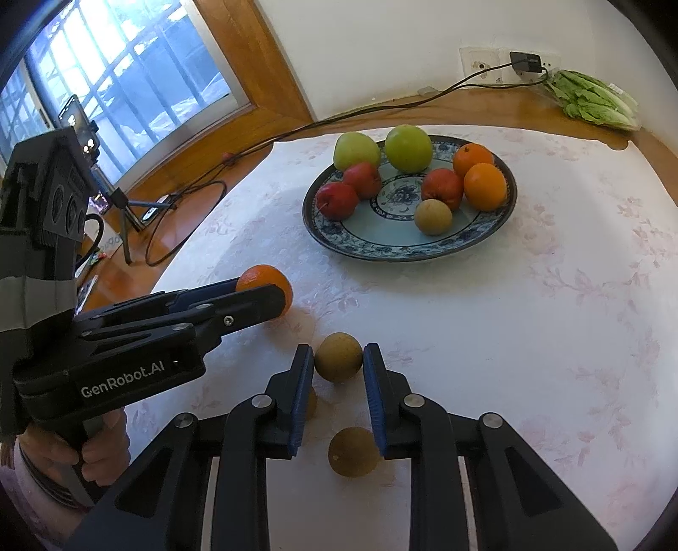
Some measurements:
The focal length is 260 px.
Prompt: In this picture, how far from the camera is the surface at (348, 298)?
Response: 6.6 in

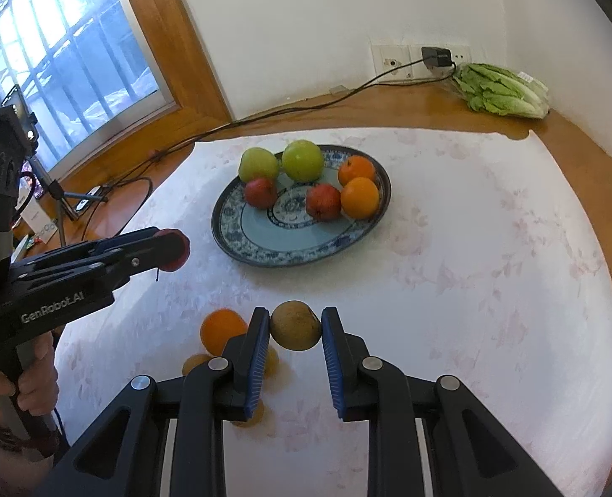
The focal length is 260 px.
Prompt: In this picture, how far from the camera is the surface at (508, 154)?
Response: 9.4 in

